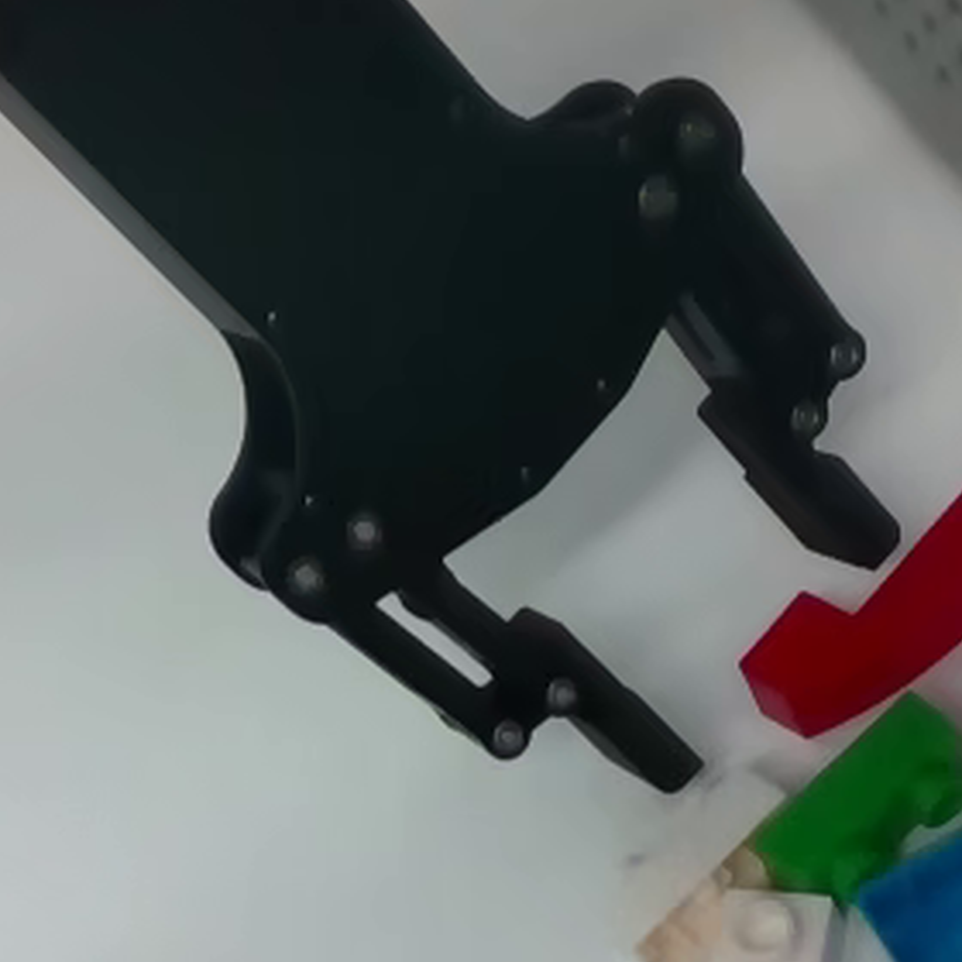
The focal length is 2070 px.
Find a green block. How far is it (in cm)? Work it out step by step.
Pixel: (895, 781)
Edges: (787, 888), (958, 729)
Apparent size = √((958 − 787)² + (888 − 729)²) = 233 px
True size ≈ 3.3 cm
Depth = focal length × true size / apparent size = 2070 × 3.3 / 233 = 29.3 cm
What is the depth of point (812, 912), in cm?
29.7
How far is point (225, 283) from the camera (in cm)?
24.1
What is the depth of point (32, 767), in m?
0.386
